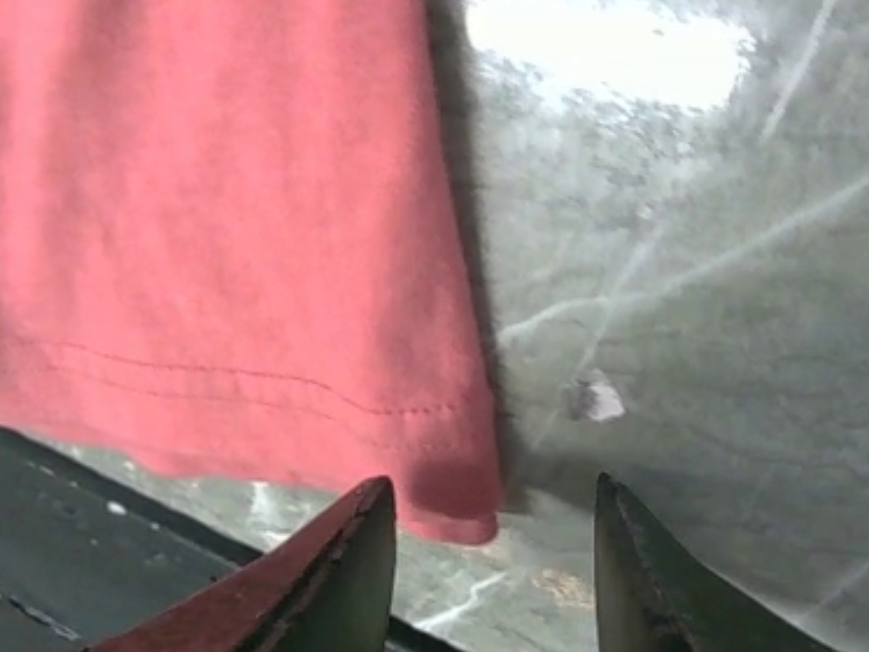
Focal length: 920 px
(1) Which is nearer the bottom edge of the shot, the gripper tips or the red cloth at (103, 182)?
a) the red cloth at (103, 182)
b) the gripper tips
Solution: b) the gripper tips
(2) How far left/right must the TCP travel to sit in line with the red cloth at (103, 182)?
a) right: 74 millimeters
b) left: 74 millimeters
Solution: b) left: 74 millimeters
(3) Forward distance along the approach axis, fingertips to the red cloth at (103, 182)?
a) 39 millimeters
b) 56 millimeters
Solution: b) 56 millimeters
